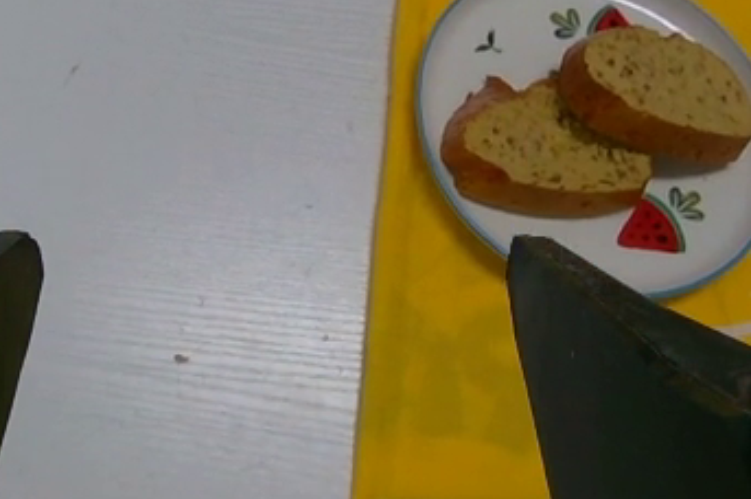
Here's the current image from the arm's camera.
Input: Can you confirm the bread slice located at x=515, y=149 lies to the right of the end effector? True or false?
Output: true
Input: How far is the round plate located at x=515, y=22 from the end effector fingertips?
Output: about 384mm
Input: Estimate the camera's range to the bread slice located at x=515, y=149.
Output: about 438mm
